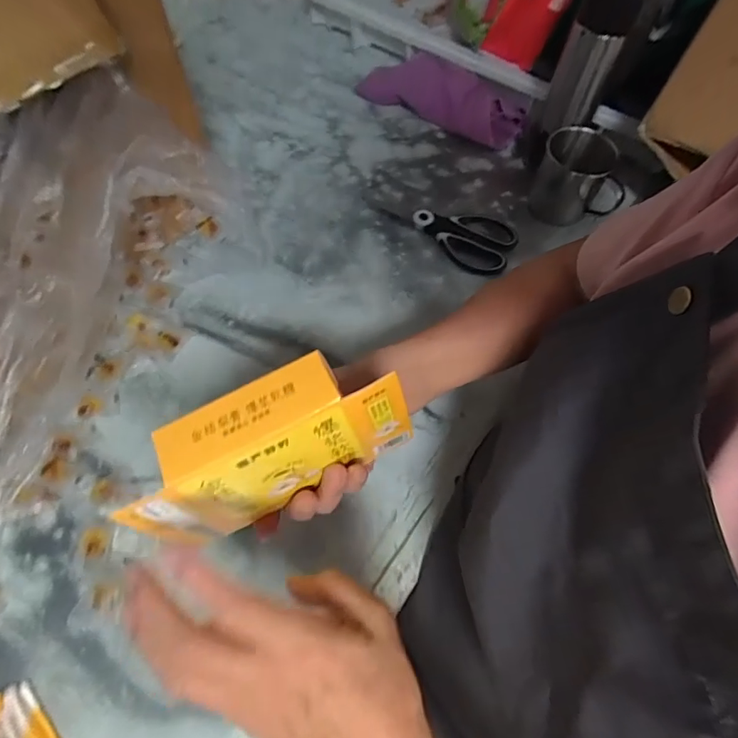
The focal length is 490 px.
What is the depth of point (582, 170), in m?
0.558
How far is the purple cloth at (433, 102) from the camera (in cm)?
71.1
